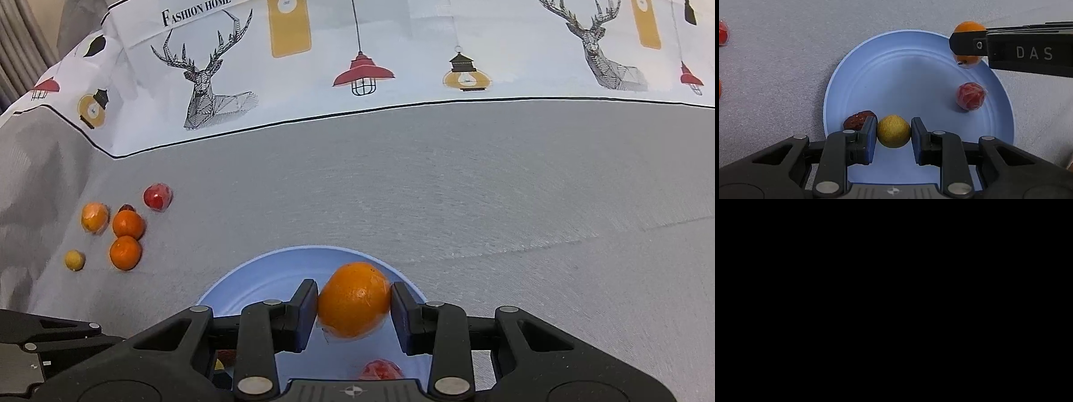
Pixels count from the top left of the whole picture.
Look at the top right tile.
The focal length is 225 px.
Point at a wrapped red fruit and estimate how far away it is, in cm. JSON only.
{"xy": [971, 97], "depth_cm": 22.9}
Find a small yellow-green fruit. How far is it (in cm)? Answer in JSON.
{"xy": [893, 130], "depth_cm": 13.5}
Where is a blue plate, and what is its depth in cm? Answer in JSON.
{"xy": [889, 77], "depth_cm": 24.7}
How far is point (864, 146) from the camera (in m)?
0.101
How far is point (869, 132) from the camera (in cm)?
11.5
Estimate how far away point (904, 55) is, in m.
0.258
